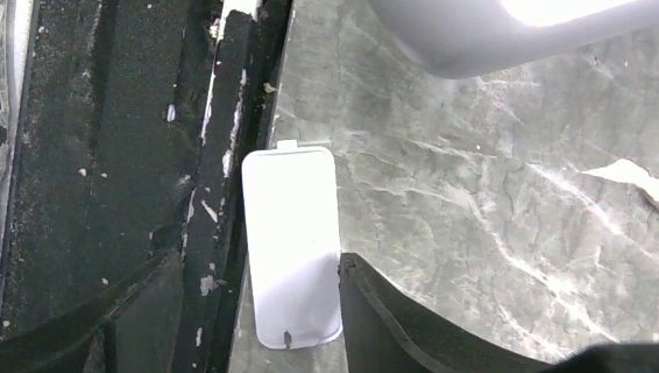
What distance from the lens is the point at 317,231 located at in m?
0.154

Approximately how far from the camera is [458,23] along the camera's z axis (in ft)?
0.208

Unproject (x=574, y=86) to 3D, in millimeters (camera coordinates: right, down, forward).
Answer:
(75, -31, 165)

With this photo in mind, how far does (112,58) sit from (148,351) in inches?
3.26

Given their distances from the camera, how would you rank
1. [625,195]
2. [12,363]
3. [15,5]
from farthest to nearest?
[625,195]
[15,5]
[12,363]

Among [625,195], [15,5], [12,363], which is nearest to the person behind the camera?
[12,363]

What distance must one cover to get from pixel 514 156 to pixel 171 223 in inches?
4.23

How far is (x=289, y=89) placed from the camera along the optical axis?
15.0 cm

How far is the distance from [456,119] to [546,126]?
29 mm

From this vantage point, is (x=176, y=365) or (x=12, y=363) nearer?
(x=12, y=363)

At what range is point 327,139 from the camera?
0.154 m

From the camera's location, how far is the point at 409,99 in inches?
6.17

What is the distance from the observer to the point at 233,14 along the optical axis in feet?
0.474

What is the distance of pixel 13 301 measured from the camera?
138 mm

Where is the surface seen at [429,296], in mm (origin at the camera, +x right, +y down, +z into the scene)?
(31, 35, 164)

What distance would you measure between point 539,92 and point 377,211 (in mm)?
62

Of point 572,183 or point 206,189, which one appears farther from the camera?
point 572,183

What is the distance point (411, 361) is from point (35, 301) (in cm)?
12.0

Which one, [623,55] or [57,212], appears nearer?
[57,212]

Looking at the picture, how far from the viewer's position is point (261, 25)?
0.147 metres

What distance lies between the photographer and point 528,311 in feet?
0.560

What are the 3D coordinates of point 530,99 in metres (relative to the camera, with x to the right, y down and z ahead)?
(0.061, -0.027, 0.163)

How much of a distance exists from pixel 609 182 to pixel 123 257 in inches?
6.07
